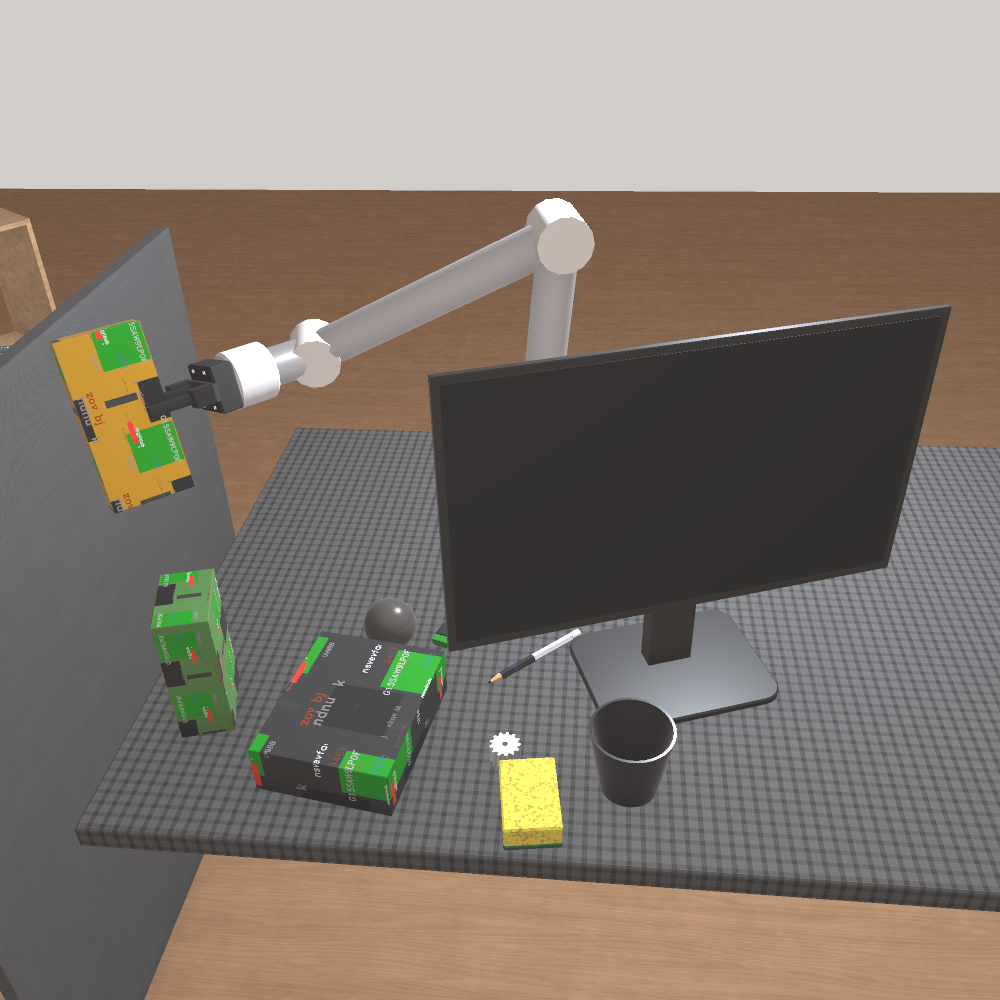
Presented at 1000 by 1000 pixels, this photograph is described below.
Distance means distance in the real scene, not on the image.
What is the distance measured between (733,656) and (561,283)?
500 millimetres

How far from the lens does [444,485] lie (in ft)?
3.157

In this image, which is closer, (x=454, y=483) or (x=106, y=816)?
(x=454, y=483)

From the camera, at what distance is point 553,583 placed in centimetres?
106.7

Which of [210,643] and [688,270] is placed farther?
[688,270]

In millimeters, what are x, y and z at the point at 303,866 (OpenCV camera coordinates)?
(-358, 667, 1768)

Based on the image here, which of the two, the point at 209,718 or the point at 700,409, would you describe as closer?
the point at 700,409

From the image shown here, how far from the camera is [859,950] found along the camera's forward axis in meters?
1.608

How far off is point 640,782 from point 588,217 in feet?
13.824

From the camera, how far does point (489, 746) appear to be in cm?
107.2

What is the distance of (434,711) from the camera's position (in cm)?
113.7

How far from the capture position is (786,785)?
3.433ft

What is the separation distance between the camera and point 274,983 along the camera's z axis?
5.203 feet

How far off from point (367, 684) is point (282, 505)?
0.503m

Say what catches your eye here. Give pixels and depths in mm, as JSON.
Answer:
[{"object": "cup", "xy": [632, 741], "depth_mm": 1064}]

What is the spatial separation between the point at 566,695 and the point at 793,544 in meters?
0.321

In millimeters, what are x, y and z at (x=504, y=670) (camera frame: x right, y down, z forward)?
(6, 209, 1190)

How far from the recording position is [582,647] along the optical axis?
1221 mm
